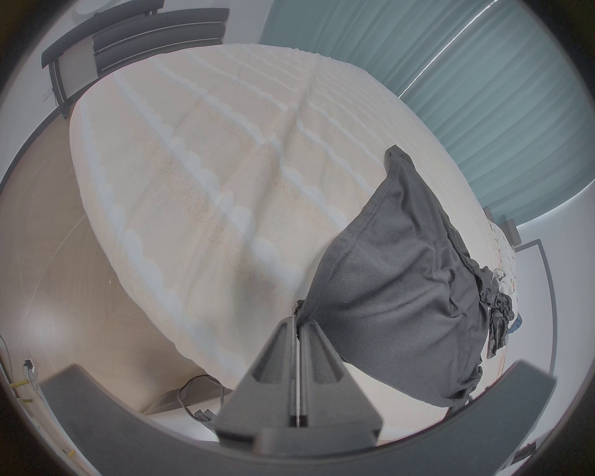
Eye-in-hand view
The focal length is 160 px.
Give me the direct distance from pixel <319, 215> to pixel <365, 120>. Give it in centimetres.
About 29 centimetres
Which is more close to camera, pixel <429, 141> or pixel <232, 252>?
Pixel <232, 252>
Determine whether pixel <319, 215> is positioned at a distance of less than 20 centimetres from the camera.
Yes
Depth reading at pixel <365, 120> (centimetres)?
About 27 centimetres
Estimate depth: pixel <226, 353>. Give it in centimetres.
About 9 centimetres
